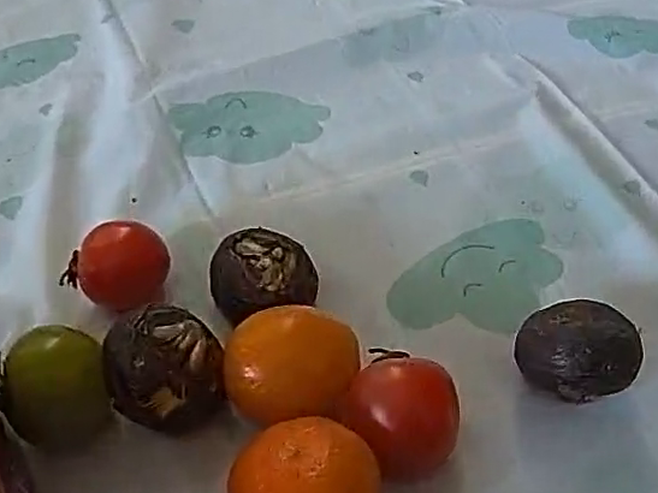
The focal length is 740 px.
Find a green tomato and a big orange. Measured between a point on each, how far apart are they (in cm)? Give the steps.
Green tomato: pixel (55, 403), depth ≈ 20.5 cm
Big orange: pixel (303, 485), depth ≈ 18.0 cm
Difference in the image plane ≈ 7.4 cm
Depth difference = 20.5 - 18.0 = 2.5 cm
Distance = √(difference in the image plane² + depth difference²) = √(7.4² + 2.5²) = 7.8 cm
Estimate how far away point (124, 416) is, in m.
0.229
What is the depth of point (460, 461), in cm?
21.7
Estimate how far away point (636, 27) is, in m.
0.345
